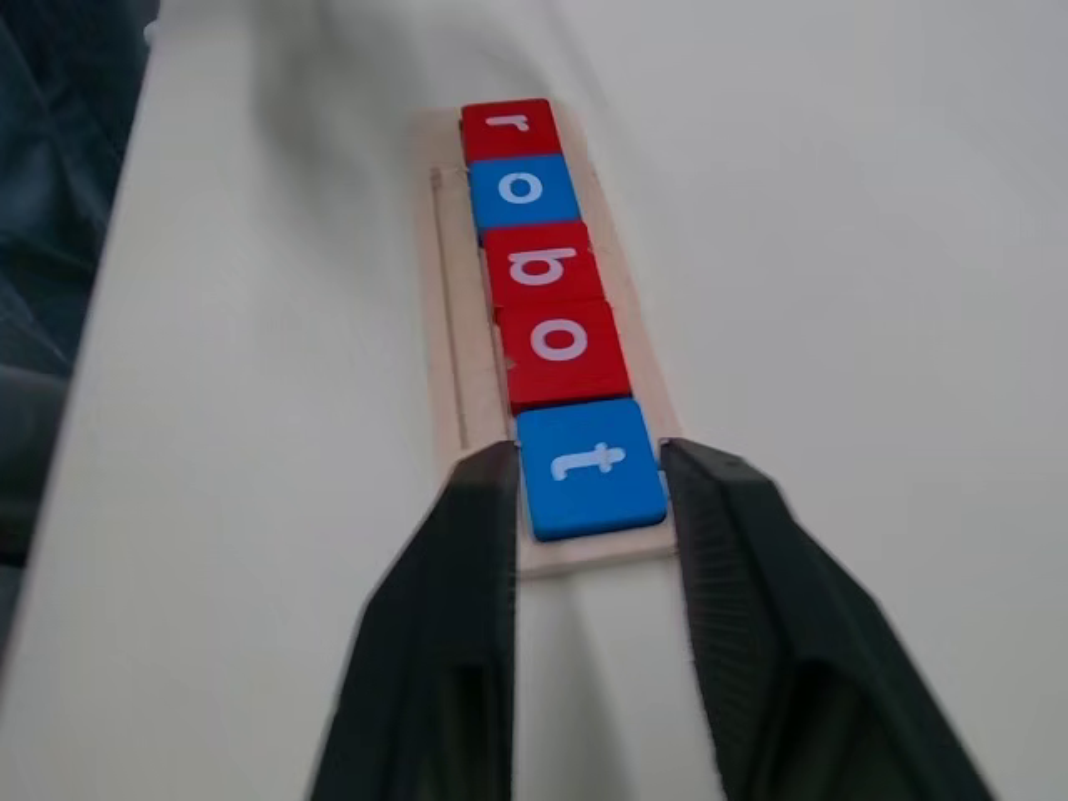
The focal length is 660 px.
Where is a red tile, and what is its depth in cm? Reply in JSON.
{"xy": [539, 266], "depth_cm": 19.2}
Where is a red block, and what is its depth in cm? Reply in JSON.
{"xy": [561, 349], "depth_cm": 17.7}
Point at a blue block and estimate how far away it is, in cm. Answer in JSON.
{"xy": [591, 474], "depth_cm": 15.9}
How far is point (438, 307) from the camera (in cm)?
19.2
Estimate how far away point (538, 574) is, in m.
0.155
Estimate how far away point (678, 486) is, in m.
0.096
